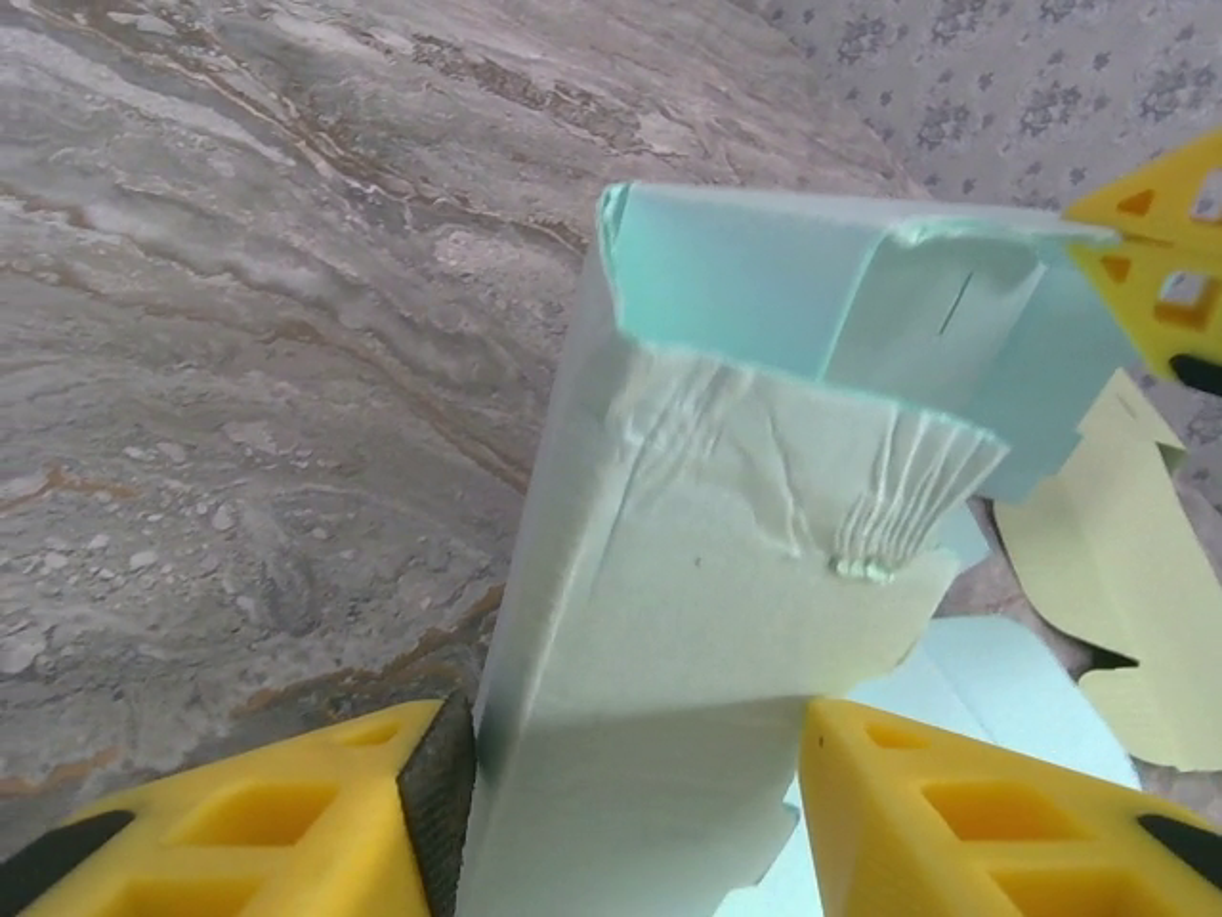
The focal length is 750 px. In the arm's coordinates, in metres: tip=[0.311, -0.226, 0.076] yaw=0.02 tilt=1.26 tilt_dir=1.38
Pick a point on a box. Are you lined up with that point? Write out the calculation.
Box: at (707, 633)
Where the gripper would land if lowered vertically: (630, 741)
Offset right in the picture ≈ -0.004 m
Offset up in the picture ≈ 0.002 m
Picture right, in the arm's axes = (cos(yaw), sin(yaw)) = (cos(0.02), sin(0.02)) = (1.000, 0.020)
Picture up, in the arm's axes = (-sin(yaw), cos(yaw)) = (-0.020, 1.000)
Move = offset right × picture right + offset up × picture up = -0.004 × (1.000, 0.020) + 0.002 × (-0.020, 1.000) = (-0.004, 0.002) m
New position = tip + move = (0.311, -0.226) + (-0.004, 0.002) = (0.307, -0.224) m
Distance to move = √((-0.004)² + 0.002²) = 0.004 m
Lined up (within 0.02 m)? 0.004 < 0.02, so yes
